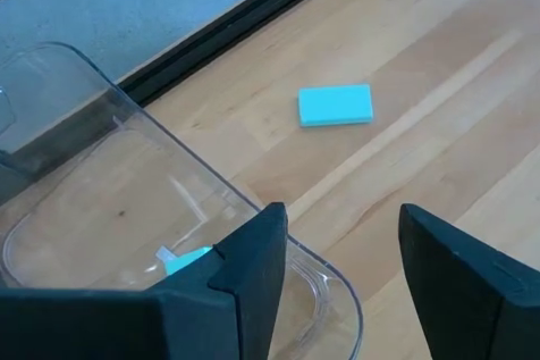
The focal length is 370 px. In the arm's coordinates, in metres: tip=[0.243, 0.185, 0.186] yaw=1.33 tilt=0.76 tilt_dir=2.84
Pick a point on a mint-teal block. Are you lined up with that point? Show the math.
Mint-teal block: at (332, 105)
Where the gripper would land if lowered vertically: (309, 281)
Error right in the picture ≈ 0.019 m
Error up in the picture ≈ 0.141 m
Picture right, in the arm's axes = (cos(yaw), sin(yaw)) = (cos(1.33), sin(1.33)) = (0.238, 0.971)
Picture up, in the arm's axes = (-sin(yaw), cos(yaw)) = (-0.971, 0.238)
Move = error right × picture right + error up × picture up = 0.019 × (0.238, 0.971) + 0.141 × (-0.971, 0.238) = (-0.132, 0.052) m
Target = tip + move = (0.243, 0.185) + (-0.132, 0.052) = (0.111, 0.237) m
Distance to move = √((-0.132)² + 0.052²) = 0.142 m
Lined up (within 0.02 m)? 0.142 ≥ 0.02, so no
